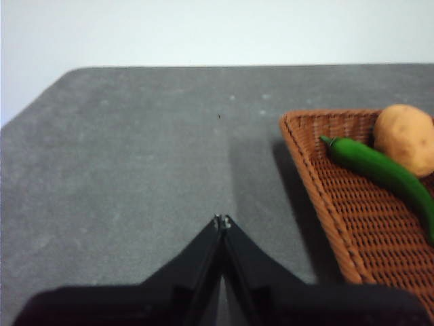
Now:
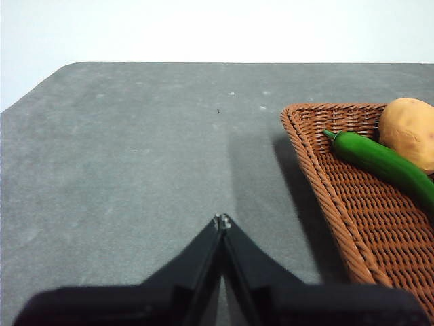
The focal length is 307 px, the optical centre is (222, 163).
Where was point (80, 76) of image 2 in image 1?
[84, 82]
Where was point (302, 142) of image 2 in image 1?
[299, 150]
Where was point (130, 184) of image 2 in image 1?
[136, 190]
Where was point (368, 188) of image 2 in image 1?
[363, 192]
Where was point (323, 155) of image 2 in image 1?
[320, 159]
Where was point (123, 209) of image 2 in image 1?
[129, 215]
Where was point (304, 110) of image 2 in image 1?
[302, 117]
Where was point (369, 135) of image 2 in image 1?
[364, 140]
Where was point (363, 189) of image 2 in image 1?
[358, 193]
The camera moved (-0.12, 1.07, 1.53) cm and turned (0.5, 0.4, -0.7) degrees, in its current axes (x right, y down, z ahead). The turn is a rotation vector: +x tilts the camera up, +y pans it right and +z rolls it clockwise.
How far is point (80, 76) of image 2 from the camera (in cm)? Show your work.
Match in image 1: (84, 82)
Lens distortion: small
Without the rotation = (84, 82) rotated by (-0.5, -0.4, 0.7) degrees = (83, 83)
Shift in y = 83 - 76 = 7 px, too small to triangulate
Estimated depth ≈ 63.5 cm
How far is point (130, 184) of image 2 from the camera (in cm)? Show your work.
Match in image 1: (136, 190)
Lens distortion: small
Without the rotation = (136, 190) rotated by (-0.5, -0.4, 0.7) degrees = (133, 192)
Shift in y = 192 - 184 = 8 px, too small to triangulate
Estimated depth ≈ 33.9 cm
